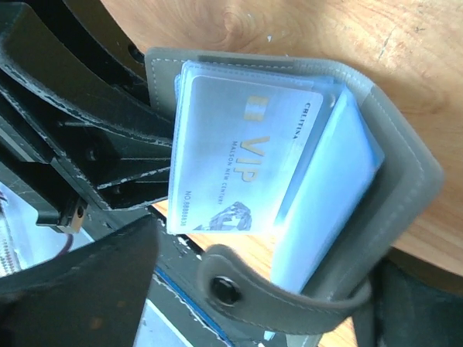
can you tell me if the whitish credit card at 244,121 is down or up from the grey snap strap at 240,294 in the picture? up
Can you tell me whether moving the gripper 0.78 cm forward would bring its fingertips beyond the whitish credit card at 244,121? no
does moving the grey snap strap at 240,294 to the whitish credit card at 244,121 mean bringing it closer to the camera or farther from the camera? farther
